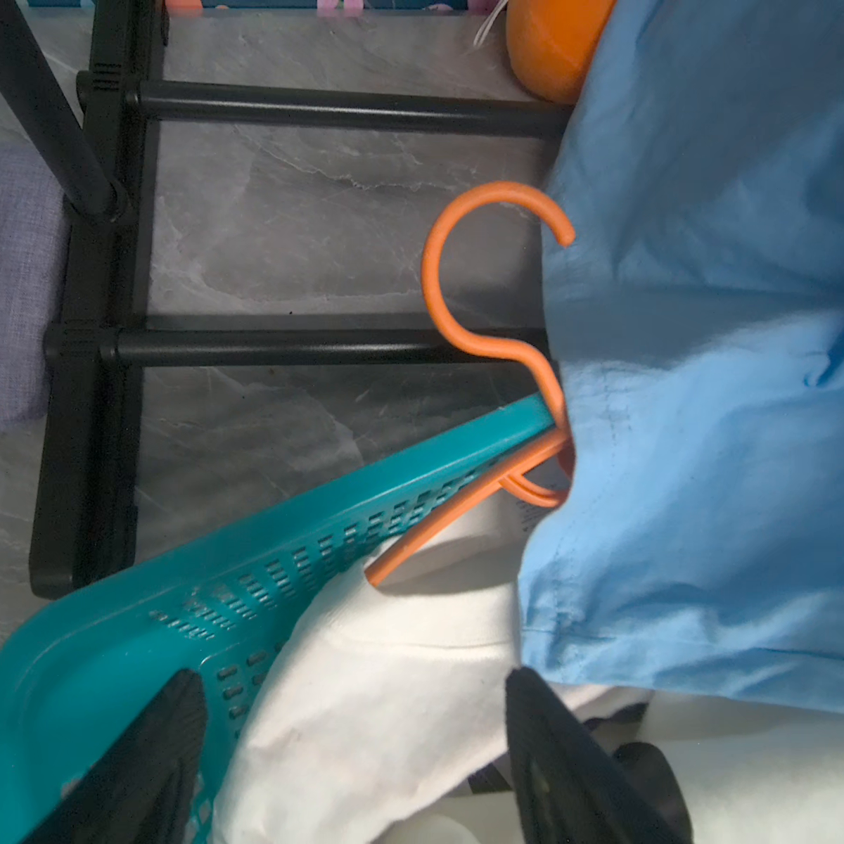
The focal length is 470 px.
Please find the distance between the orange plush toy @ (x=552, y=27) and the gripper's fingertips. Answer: Around 14.6 in
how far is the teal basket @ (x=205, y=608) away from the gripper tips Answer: Around 3.8 in
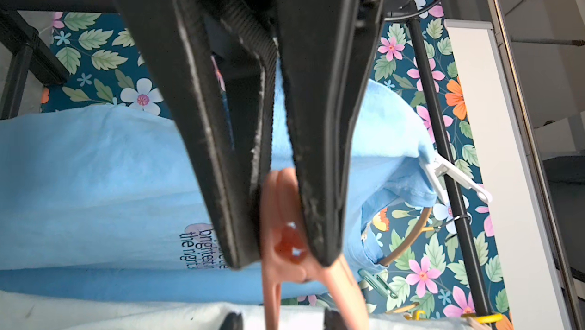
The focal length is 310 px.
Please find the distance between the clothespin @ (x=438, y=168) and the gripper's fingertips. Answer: Around 10.5 in
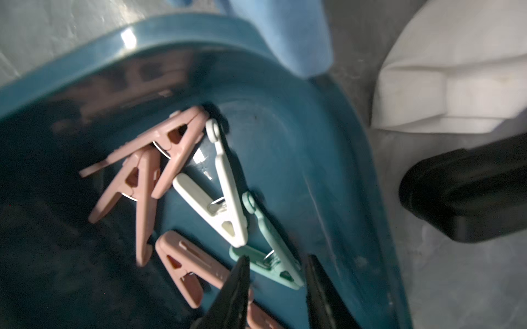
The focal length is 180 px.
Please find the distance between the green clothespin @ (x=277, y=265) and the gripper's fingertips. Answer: Around 1.6 in
